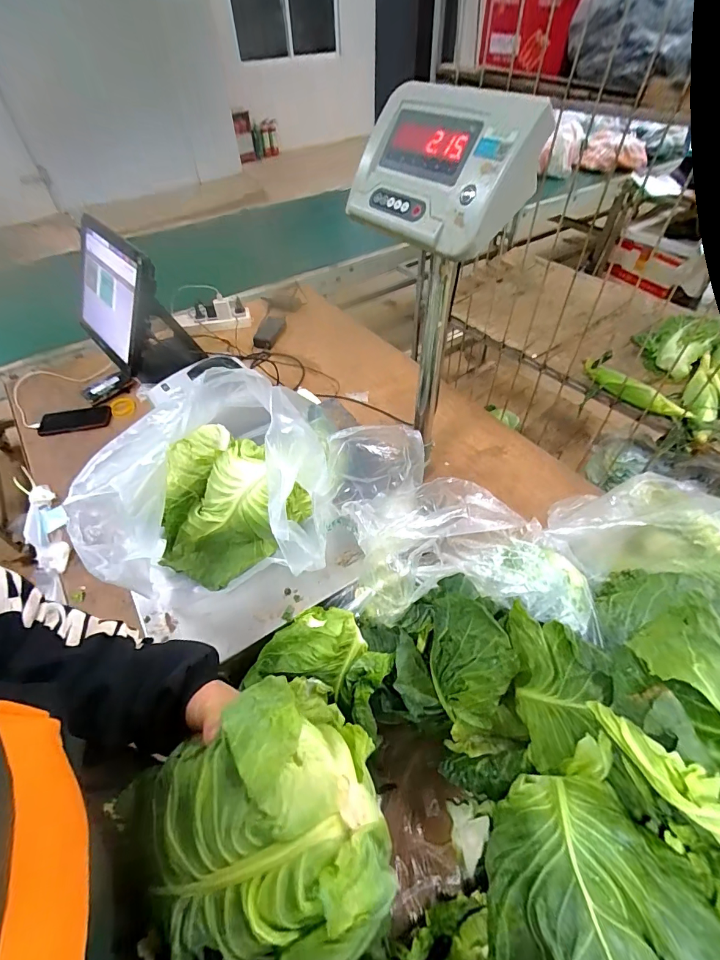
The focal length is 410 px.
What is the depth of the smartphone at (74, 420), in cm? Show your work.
Edges: (38, 426), (111, 415)
True span across the view ≈ 19.1 cm
Apparent span = √((111 - 38)² + (426 - 415)²) = 74 px
Distance = focal length × true span / apparent span = 410 × 19.1 / 74 = 105.8 cm
